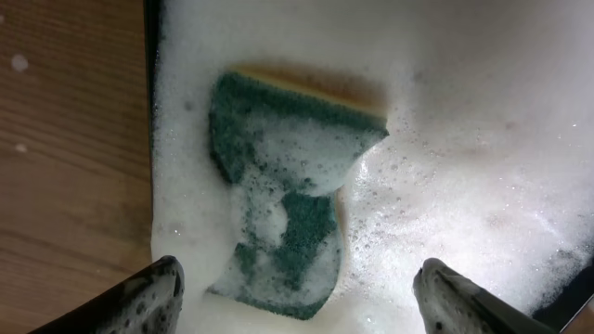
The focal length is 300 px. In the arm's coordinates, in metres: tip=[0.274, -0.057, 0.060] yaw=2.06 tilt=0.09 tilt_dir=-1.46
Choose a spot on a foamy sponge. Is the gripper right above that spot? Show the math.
Foamy sponge: pixel (291, 133)
Where the gripper would land: (309, 177)
Error right in the image ≈ -0.007 m
Error up in the image ≈ 0.027 m
Image right, in the arm's axes = (cos(yaw), sin(yaw)) = (cos(2.06), sin(2.06)) = (-0.470, 0.883)
Image up, in the arm's axes = (-sin(yaw), cos(yaw)) = (-0.883, -0.470)
Move = error right · image right + error up · image up = -0.007 · (-0.470, 0.883) + 0.027 · (-0.883, -0.470) = (-0.021, -0.019) m
Goal = tip + move = (0.274, -0.057) + (-0.021, -0.019) = (0.253, -0.076) m
Length of the move = √((-0.021)² + (-0.019)²) = 0.028 m
Lined up (within 0.02 m)? 0.028 ≥ 0.02, so no
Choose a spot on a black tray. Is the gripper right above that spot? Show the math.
Black tray: pixel (561, 314)
Where the gripper would land: (309, 177)
Error right in the image ≈ 0.157 m
Error up in the image ≈ -0.085 m
Image right, in the arm's axes = (cos(yaw), sin(yaw)) = (cos(2.06), sin(2.06)) = (-0.470, 0.883)
Image up, in the arm's axes = (-sin(yaw), cos(yaw)) = (-0.883, -0.470)
Move = error right · image right + error up · image up = 0.157 · (-0.470, 0.883) + (-0.085) · (-0.883, -0.470) = (0.001, 0.179) m
Goal = tip + move = (0.274, -0.057) + (0.001, 0.179) = (0.275, 0.122) m
Length of the move = √(0.001² + 0.179²) = 0.179 m
Lined up (within 0.02 m)? 0.179 ≥ 0.02, so no
